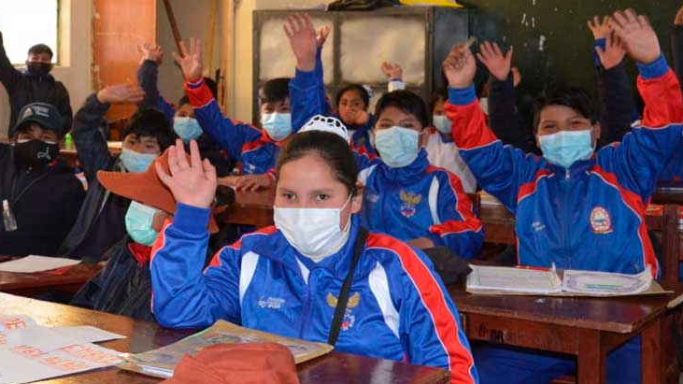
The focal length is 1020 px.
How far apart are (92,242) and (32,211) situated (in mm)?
363

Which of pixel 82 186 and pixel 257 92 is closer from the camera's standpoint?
pixel 82 186

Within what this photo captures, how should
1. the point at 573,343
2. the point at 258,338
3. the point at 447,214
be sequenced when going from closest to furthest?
the point at 258,338 → the point at 573,343 → the point at 447,214

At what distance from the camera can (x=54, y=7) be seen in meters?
10.2

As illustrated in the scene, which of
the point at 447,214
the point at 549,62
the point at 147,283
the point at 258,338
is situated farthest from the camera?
the point at 549,62

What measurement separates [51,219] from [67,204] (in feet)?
0.35

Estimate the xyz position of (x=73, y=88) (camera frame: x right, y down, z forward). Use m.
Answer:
(-2.72, -1.05, 10.36)

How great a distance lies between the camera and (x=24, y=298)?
2.75 metres

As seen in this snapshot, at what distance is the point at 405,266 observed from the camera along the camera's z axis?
2321 millimetres

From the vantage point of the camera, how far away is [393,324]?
7.59 ft

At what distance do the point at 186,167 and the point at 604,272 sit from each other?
1.69 m

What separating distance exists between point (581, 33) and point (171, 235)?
640cm

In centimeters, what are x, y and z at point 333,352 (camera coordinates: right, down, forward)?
(-2, 33, 213)

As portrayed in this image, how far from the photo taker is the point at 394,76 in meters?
7.25

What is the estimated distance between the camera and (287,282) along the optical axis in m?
2.42

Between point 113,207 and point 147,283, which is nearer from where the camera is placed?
point 147,283

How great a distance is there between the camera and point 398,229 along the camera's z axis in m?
4.35

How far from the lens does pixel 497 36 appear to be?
341 inches

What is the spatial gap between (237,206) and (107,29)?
6044 mm

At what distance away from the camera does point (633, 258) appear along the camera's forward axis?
369 centimetres

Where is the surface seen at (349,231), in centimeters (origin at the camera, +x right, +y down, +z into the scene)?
(2, 9, 245)

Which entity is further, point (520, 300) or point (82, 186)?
point (82, 186)

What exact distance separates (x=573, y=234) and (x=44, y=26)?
7.73 meters
